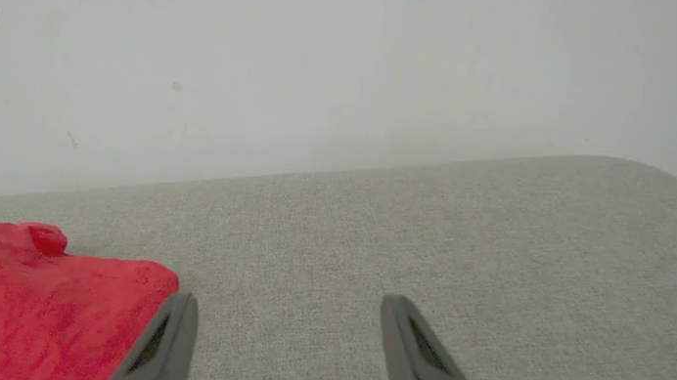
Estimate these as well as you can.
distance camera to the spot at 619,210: 34 centimeters
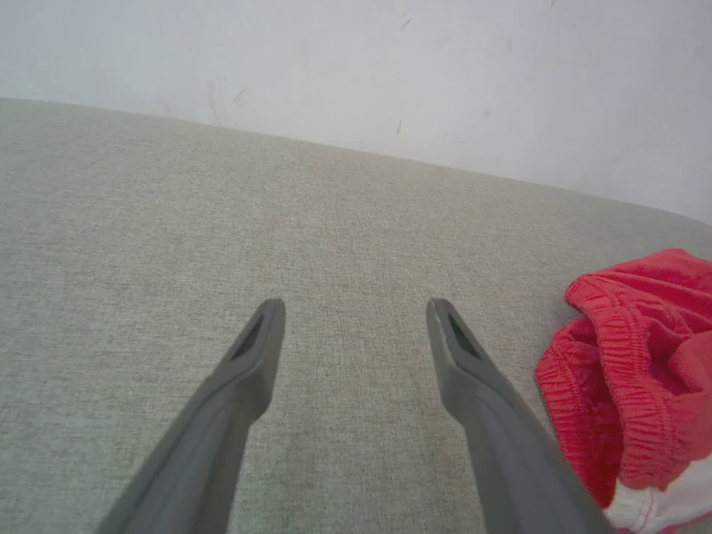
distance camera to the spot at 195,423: 7 centimeters
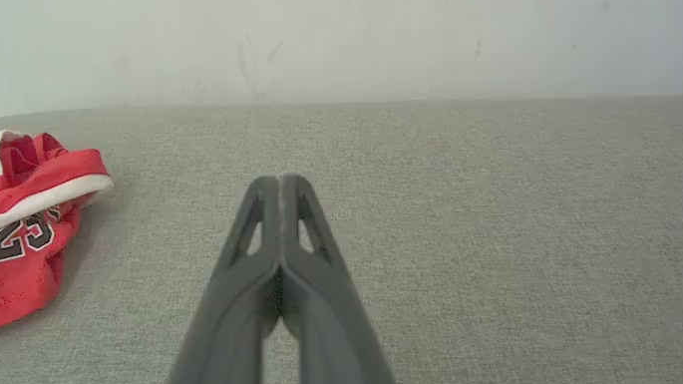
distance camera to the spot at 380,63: 56 centimeters
